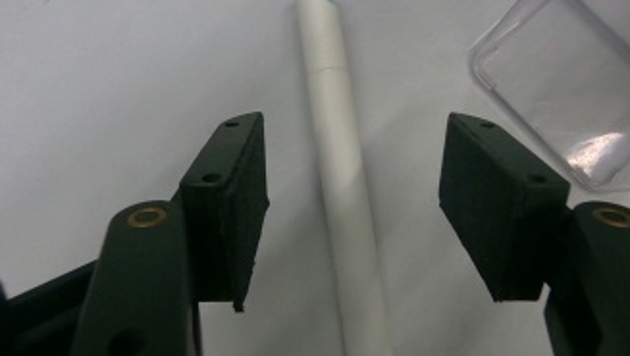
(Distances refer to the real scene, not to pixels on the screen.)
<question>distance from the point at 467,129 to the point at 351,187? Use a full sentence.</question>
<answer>The straight-line distance between the point at 467,129 and the point at 351,187 is 3.7 centimetres.</answer>
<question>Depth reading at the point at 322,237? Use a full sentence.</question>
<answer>The distance from the camera to the point at 322,237 comes out to 12.7 centimetres.</answer>
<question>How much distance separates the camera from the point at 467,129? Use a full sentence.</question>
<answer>The point at 467,129 appears at a camera distance of 9.4 centimetres.</answer>
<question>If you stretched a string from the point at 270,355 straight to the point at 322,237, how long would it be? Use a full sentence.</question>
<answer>The straight-line distance between the point at 270,355 and the point at 322,237 is 3.7 centimetres.</answer>
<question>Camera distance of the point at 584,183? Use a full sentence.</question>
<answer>The point at 584,183 lies at roughly 12.6 centimetres from the camera.</answer>
